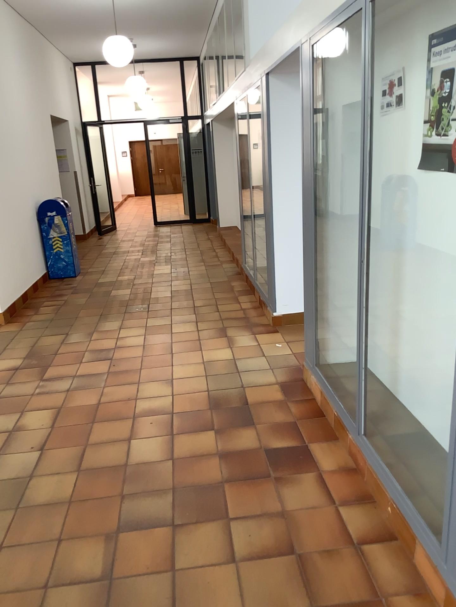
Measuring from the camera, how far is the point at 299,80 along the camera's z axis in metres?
2.93

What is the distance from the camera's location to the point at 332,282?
3.38 metres

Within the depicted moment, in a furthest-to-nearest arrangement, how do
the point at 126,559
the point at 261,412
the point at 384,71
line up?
the point at 261,412 > the point at 384,71 > the point at 126,559

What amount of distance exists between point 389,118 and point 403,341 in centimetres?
122

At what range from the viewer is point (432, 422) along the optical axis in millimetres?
2531

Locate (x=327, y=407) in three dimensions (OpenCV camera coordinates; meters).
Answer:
(0.57, 0.63, 2.87)

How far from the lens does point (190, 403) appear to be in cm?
333

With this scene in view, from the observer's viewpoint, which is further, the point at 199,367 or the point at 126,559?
the point at 199,367

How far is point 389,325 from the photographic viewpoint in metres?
3.02

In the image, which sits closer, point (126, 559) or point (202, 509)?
point (126, 559)

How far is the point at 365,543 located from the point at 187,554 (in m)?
0.73

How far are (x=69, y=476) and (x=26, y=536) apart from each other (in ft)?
1.38

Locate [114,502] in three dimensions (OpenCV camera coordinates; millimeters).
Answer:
(-539, 984, 2410)

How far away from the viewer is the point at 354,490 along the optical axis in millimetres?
2381

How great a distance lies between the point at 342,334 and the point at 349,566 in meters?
1.74

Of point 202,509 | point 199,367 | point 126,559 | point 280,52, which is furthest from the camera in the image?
point 199,367

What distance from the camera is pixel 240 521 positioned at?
7.32ft

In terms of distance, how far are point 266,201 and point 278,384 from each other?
1.71 metres

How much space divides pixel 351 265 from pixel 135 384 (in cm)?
173

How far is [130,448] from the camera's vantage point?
112 inches

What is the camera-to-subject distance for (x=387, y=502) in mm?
2197

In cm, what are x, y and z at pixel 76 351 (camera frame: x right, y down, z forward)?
(-129, 46, 431)

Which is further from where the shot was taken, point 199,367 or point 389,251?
point 199,367
